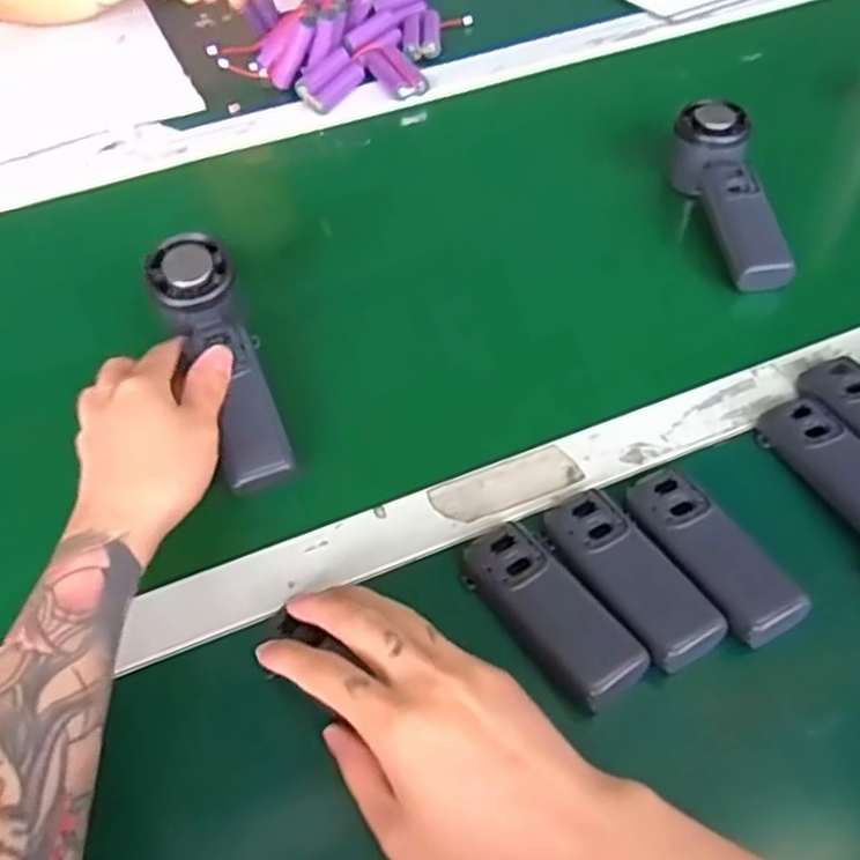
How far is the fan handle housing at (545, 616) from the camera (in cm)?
41.1
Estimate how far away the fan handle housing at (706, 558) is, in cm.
42.7
